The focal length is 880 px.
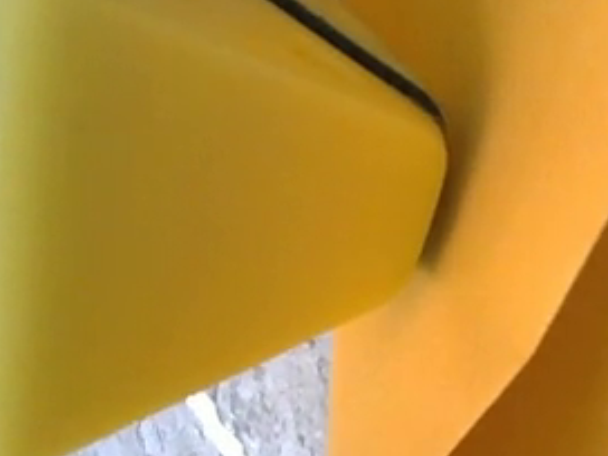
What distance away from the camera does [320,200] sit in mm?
62

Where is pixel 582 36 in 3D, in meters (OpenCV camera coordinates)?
(0.021, -0.014, 0.065)

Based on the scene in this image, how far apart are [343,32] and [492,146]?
0.61 inches

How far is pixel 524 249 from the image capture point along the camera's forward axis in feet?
0.221

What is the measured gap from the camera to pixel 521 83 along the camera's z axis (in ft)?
0.228

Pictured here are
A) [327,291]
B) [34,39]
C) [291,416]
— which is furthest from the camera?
[291,416]

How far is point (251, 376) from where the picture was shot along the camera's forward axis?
10.8 cm

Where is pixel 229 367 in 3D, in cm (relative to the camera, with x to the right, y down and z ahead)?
(-0.6, 1.0, 6.4)

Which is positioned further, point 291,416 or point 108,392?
point 291,416

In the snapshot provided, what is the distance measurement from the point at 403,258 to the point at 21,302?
32mm

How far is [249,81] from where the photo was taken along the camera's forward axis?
54 mm

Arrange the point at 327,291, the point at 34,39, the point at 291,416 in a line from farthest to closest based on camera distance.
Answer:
the point at 291,416 > the point at 327,291 > the point at 34,39

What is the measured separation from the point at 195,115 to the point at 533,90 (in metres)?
0.029

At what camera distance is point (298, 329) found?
2.63 inches

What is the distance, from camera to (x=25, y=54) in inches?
1.78

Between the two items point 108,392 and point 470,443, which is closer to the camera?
point 108,392

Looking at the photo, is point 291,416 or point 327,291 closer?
point 327,291

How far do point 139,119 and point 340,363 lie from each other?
0.042 meters

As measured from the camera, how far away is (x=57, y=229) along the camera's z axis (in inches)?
1.98

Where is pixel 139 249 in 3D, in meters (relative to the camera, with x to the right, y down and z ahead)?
(-0.010, 0.001, 0.054)

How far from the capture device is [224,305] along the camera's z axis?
61mm
